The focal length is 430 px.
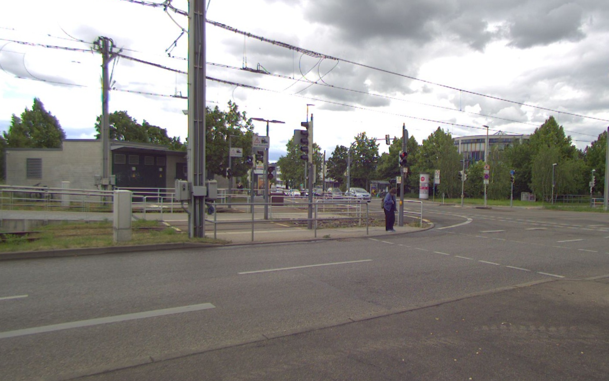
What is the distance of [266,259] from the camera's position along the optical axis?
8433 mm

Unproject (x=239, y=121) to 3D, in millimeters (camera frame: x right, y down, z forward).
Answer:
(-5037, -5208, 33948)

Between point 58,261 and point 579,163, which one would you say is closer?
point 58,261

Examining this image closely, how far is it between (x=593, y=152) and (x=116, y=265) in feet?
248

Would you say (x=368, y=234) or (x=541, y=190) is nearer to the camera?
(x=368, y=234)

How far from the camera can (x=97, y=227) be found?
13.7m

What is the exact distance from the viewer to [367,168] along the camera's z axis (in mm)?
78014

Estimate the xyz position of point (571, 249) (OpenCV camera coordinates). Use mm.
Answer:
(6626, 1409, 10165)

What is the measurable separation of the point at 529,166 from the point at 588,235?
4510 cm

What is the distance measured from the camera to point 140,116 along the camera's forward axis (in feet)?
198

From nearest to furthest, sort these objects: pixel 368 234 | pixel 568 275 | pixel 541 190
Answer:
pixel 568 275 < pixel 368 234 < pixel 541 190

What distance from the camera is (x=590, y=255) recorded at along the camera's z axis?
9425 mm

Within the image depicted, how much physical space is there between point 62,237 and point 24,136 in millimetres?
31305

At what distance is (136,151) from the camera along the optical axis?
2990cm

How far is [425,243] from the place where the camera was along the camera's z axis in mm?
10955

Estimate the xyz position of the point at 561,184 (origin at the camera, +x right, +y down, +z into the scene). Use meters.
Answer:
(34.78, -0.75, 55.52)

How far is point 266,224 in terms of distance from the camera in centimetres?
1560

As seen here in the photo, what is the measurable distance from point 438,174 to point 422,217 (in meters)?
43.1

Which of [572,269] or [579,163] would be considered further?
[579,163]

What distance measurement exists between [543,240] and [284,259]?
8.26 m

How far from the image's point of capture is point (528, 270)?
756 centimetres

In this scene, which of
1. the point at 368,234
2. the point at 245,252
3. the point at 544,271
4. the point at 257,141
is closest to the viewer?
the point at 544,271

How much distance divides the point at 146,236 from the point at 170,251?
76.3 inches
